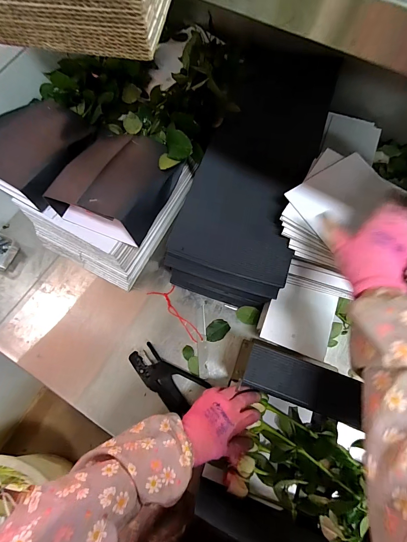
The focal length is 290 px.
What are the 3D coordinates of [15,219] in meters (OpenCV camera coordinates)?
(-0.459, -0.125, 0.710)

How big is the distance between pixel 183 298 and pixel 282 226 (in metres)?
0.273

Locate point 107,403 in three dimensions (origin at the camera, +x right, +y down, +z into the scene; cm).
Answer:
(-18.9, 26.2, 57.3)

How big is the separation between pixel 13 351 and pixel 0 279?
165mm

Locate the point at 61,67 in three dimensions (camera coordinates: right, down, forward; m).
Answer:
(-0.280, -0.401, 0.574)

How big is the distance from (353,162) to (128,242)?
422mm

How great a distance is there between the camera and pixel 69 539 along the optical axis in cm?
27.5

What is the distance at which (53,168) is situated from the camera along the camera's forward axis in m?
0.534

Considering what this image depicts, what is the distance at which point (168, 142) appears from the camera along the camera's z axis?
1.813ft

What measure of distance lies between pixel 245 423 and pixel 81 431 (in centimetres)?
95.8

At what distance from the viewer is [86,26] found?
16.1 centimetres

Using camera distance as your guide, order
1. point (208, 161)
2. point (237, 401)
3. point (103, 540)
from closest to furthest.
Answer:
point (103, 540)
point (237, 401)
point (208, 161)

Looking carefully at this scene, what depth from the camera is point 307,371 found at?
1.347 ft

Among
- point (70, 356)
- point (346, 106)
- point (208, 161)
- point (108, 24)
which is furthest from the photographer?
point (346, 106)

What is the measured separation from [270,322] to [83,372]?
1.282 feet

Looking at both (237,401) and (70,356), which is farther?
(70,356)

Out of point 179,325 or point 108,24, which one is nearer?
point 108,24

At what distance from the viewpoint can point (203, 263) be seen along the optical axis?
496mm

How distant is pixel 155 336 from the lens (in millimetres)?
619

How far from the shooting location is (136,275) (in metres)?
0.638

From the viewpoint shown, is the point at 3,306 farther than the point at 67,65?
Yes

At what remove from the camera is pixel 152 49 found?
0.171m

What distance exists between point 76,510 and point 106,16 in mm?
403
